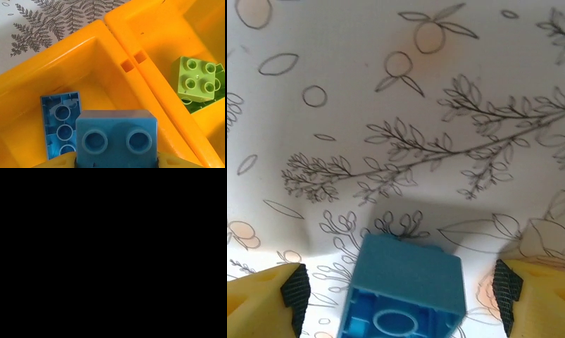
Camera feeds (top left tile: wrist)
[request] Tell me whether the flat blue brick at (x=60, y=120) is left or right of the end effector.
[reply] left
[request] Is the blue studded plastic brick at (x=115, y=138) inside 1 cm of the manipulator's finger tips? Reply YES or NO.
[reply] NO
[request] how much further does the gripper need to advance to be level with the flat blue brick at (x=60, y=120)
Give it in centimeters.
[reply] 6.0 cm
